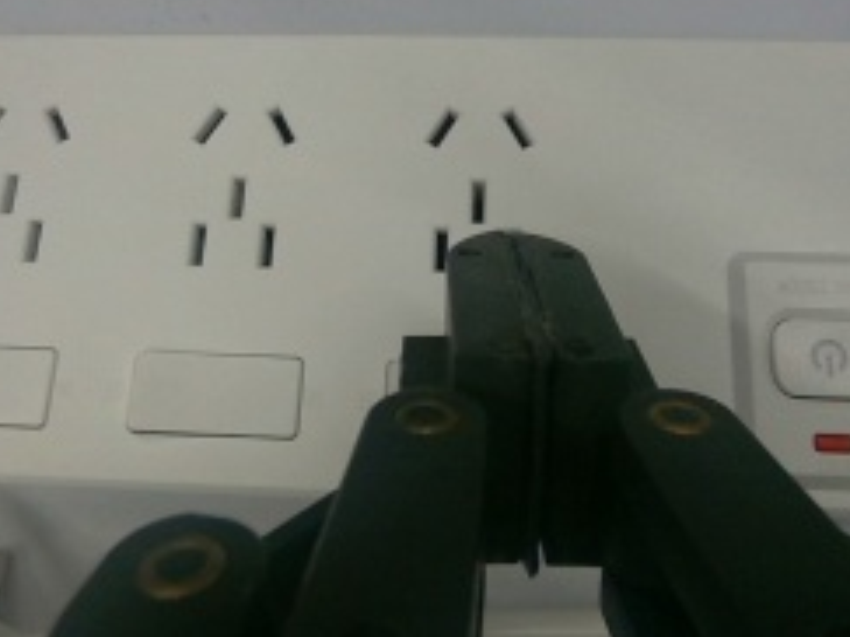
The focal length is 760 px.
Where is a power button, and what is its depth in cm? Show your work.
Location: (827, 348)
Edges: (827, 316), (827, 397)
Size in the image = 397 − 316 = 81 px
Physical size ≈ 1.3 cm
Depth = focal length × physical size ÷ size in the image = 760 × 1.3 ÷ 81 = 12.2 cm
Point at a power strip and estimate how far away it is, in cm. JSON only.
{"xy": [96, 278], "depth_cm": 13.7}
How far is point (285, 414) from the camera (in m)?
0.129
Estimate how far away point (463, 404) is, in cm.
7.4
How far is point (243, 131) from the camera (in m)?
0.144
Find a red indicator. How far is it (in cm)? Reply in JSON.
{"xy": [834, 442], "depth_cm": 12.2}
